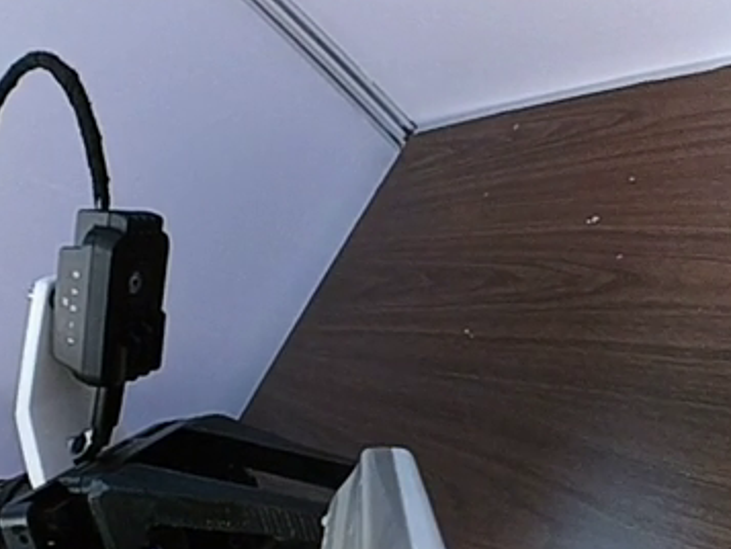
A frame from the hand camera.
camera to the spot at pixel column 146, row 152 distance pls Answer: 75.5 cm
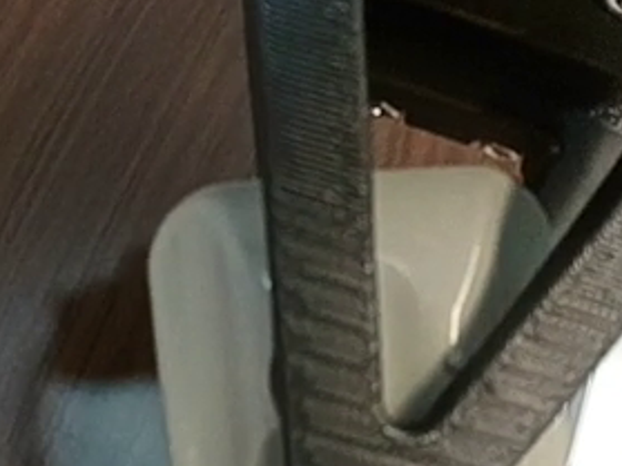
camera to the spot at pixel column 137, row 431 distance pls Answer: 21.5 cm
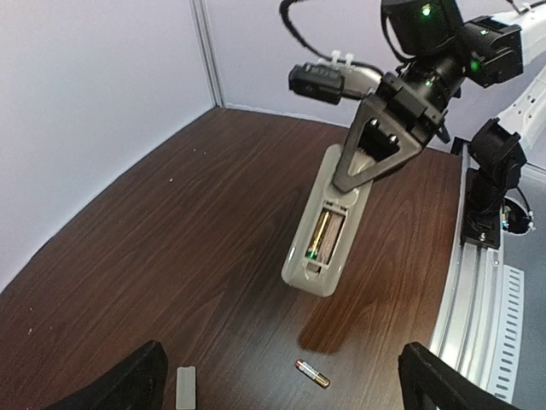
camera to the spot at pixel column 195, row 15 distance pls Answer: 68.1 cm
